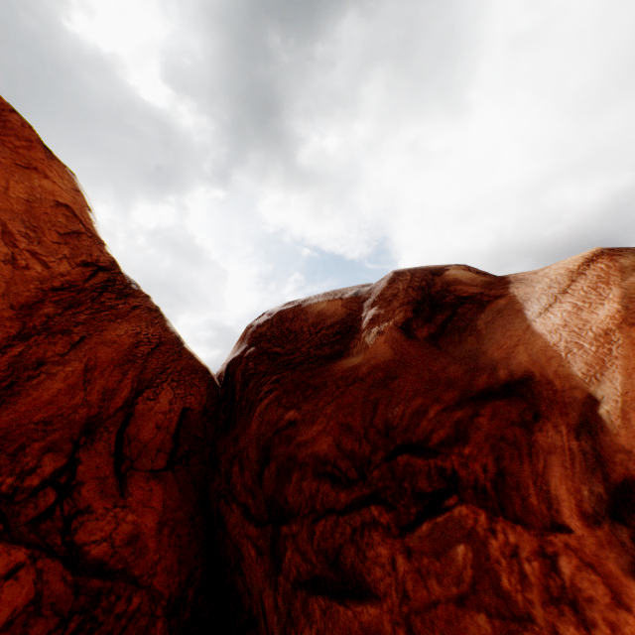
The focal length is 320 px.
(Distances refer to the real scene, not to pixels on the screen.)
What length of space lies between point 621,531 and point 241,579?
28.8 ft

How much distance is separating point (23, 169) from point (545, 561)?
1459cm

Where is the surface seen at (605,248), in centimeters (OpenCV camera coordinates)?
(586, -140, 645)

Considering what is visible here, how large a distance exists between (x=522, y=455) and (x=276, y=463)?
5544 mm

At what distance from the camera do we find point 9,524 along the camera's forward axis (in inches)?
221

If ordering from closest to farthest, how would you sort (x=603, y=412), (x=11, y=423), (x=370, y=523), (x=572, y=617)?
(x=572, y=617), (x=603, y=412), (x=370, y=523), (x=11, y=423)

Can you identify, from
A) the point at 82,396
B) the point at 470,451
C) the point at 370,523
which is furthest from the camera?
the point at 82,396

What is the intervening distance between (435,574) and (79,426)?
26.8 ft

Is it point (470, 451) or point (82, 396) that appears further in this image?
point (82, 396)

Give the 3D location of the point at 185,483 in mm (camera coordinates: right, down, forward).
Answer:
(-4107, 5153, 9844)

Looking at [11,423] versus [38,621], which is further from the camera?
[11,423]

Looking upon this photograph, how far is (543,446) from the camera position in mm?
5070

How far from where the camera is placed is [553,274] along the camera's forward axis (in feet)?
22.7

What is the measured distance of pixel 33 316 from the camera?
8102 millimetres

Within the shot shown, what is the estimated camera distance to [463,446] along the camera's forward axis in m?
5.58

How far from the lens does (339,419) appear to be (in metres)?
7.60

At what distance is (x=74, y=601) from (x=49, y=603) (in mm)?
518

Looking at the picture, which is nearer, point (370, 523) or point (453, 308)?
point (370, 523)

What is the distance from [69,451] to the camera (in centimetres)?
721

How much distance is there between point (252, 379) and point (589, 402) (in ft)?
30.4

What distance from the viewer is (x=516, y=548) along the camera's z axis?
4.44 metres

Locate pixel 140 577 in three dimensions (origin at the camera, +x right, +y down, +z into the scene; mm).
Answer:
(-3955, 5816, 7090)

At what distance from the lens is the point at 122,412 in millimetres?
8766
